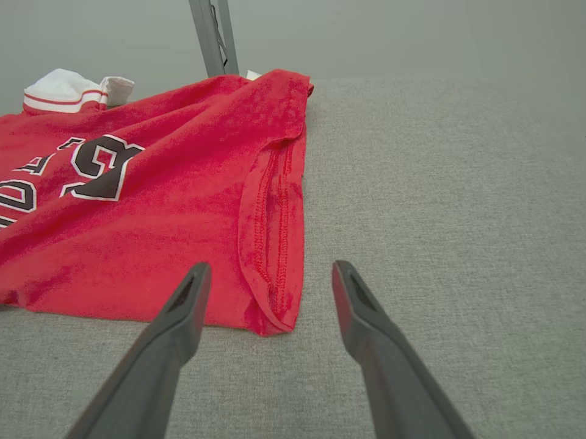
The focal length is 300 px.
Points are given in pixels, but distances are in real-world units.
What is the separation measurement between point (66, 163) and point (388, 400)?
286 millimetres

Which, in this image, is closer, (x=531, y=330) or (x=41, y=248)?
(x=531, y=330)

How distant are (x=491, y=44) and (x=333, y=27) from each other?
30.5 cm

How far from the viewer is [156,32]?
545mm

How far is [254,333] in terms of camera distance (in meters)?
0.17

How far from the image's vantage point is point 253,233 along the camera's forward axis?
0.19 metres

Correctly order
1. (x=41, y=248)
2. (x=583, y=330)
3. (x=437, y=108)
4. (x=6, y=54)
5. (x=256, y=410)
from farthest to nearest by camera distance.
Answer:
(x=6, y=54) > (x=437, y=108) > (x=41, y=248) > (x=583, y=330) > (x=256, y=410)

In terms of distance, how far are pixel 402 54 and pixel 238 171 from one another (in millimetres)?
532

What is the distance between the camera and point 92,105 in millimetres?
291

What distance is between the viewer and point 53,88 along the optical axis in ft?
1.07

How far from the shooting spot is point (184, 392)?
15.3 centimetres

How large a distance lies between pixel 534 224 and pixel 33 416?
1.098 ft

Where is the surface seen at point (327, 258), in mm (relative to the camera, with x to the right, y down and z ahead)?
(22, 25, 200)

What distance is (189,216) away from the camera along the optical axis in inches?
8.53

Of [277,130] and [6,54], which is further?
[6,54]

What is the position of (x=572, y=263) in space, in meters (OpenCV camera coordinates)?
(0.179, 0.028, 0.202)

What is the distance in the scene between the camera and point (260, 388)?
156mm

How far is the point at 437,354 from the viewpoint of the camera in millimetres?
168

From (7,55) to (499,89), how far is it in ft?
2.79

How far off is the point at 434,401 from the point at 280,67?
66.3 centimetres

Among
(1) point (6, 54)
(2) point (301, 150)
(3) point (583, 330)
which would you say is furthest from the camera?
(1) point (6, 54)

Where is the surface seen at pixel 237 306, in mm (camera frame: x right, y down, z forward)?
(-32, 51, 173)
